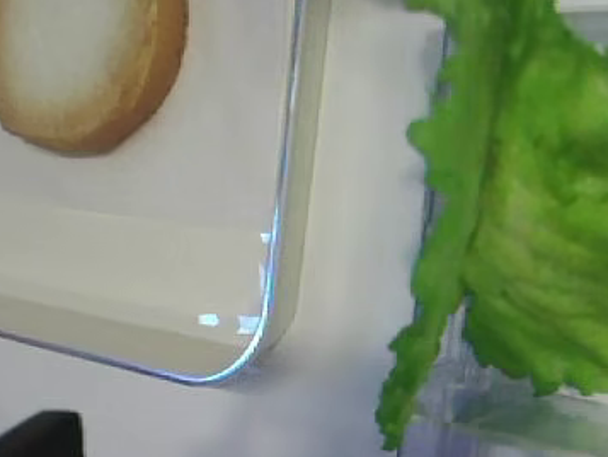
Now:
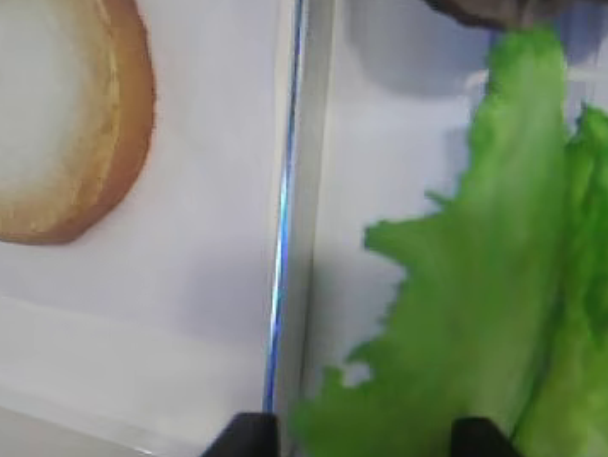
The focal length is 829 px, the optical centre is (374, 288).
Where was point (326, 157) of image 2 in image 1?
[328, 64]
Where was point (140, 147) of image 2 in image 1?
[173, 63]
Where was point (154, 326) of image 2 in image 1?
[178, 220]
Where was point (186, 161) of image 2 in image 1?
[211, 74]
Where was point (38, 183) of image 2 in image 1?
[86, 93]
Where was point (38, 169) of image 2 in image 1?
[86, 81]
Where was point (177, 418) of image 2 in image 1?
[195, 299]
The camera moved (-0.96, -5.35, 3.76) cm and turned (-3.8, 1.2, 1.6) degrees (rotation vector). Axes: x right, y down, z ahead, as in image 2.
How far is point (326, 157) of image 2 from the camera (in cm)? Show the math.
In image 1: (328, 64)
Lens distortion: small
Corrected for the turn = (328, 64) rotated by (3.8, -1.2, -1.6) degrees = (302, 5)
Disparity in y = 5 - 157 = -152 px
Pixels from centre = 5 - 288 = -283 px
Depth = (focal length × move down - pixels from centre × move ahead) / disparity = (829 × (-5.35) - (-283) × 3.76) / (-152) = (-4435.15 - (-1064.08)) / (-152) = -3371.07 / (-152) = 22.2 cm
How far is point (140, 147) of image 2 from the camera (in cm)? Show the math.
In image 1: (173, 63)
Lens distortion: small
Corrected for the turn = (173, 63) rotated by (3.8, -1.2, -1.6) degrees = (143, 8)
Disparity in y = 8 - 147 = -139 px
Pixels from centre = 8 - 288 = -280 px
Depth = (focal length × move down - pixels from centre × move ahead) / disparity = (829 × (-5.35) - (-280) × 3.76) / (-139) = (-4435.15 - (-1052.8)) / (-139) = -3382.35 / (-139) = 24.3 cm
